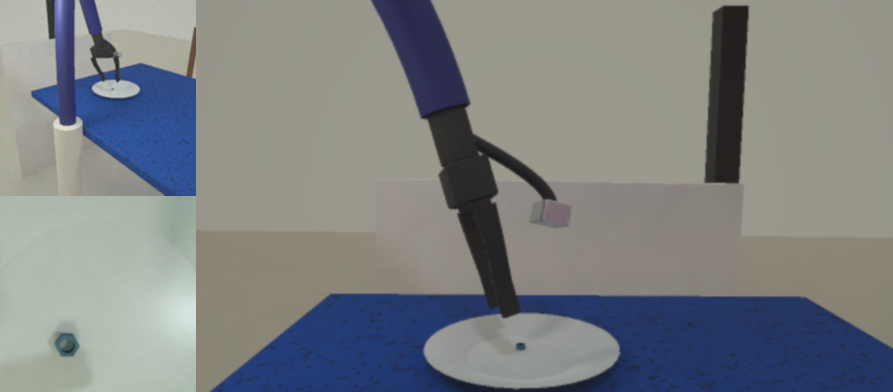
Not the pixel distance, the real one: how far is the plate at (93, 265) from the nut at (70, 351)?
4.0 cm

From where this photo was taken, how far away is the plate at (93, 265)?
12.9 cm

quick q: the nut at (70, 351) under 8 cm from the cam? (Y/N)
N

